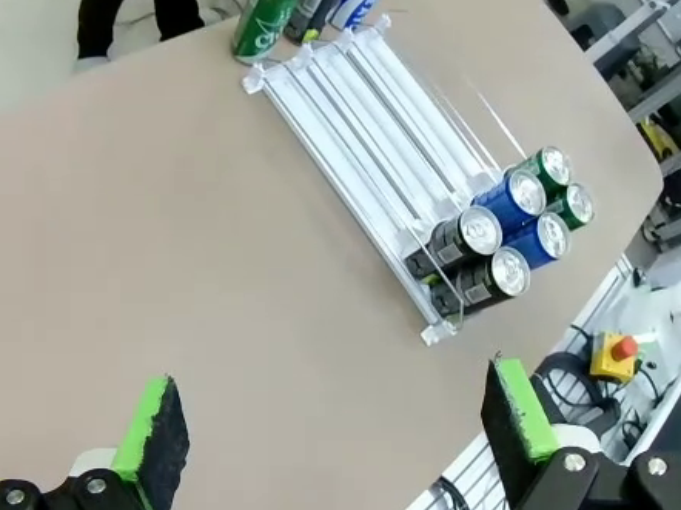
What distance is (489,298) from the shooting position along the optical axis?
563 mm

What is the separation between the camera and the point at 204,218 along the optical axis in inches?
22.24

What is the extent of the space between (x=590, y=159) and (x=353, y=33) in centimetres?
46.7

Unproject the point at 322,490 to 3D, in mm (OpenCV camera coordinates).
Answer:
(-15, 240, 534)

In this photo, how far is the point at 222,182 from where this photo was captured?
1.921ft

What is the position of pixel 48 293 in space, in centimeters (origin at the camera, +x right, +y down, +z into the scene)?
(-27.3, 3.9, 47.4)

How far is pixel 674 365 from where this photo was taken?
0.926 m

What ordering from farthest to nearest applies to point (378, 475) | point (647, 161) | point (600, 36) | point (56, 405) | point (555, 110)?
point (600, 36)
point (647, 161)
point (555, 110)
point (378, 475)
point (56, 405)

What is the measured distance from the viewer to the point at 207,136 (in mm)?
594

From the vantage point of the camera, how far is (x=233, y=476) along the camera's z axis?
19.73 inches

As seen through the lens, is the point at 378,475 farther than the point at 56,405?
Yes

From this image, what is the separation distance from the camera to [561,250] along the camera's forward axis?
1.887 feet

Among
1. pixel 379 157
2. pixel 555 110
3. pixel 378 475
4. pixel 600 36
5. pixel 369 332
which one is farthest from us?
pixel 600 36

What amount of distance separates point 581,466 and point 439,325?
545 mm

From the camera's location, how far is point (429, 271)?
624 millimetres

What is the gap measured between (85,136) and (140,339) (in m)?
0.222

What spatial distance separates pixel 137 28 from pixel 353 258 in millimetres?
1391

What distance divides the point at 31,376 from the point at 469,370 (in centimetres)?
48.1

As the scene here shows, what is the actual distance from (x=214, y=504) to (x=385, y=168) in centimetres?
43.1

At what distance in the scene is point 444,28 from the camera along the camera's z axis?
2.717ft

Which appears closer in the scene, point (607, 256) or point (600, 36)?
point (607, 256)

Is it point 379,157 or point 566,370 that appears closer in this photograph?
point 379,157

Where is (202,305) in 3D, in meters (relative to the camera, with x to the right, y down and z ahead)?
(-0.135, 0.051, 0.537)
